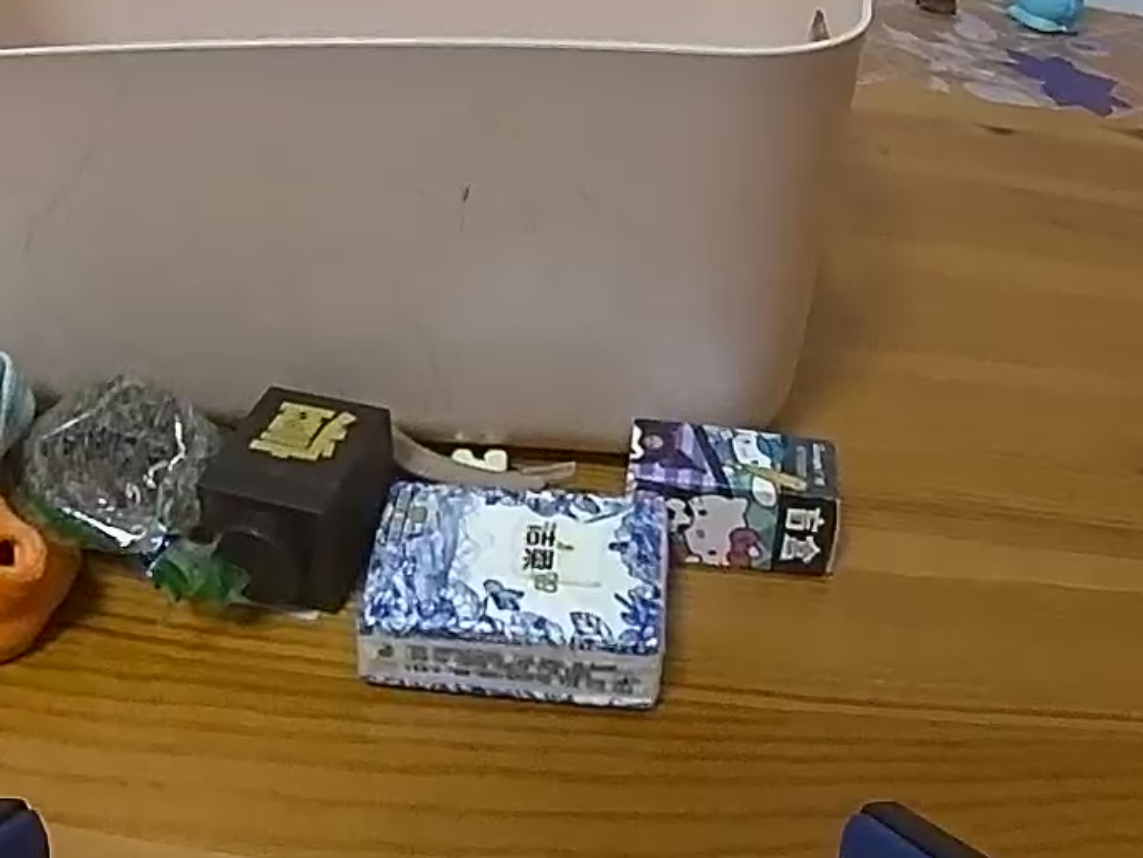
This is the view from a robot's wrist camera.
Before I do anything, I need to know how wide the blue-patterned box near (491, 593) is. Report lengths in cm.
6.3
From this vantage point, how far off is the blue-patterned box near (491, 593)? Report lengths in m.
0.257
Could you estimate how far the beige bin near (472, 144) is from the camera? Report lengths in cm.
25.0
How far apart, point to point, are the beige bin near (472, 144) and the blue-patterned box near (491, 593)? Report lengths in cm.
9.4
